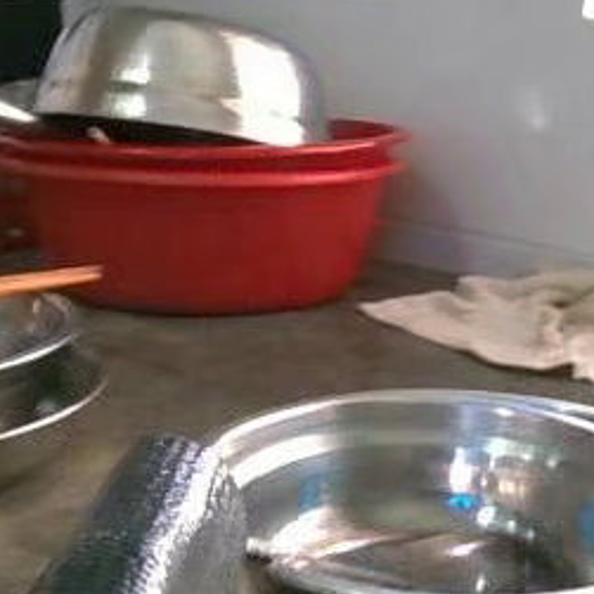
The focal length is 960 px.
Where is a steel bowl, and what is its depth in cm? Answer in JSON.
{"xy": [133, 65], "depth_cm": 60.5}
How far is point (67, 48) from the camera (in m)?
0.626
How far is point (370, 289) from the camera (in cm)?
70.4
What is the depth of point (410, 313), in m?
0.630
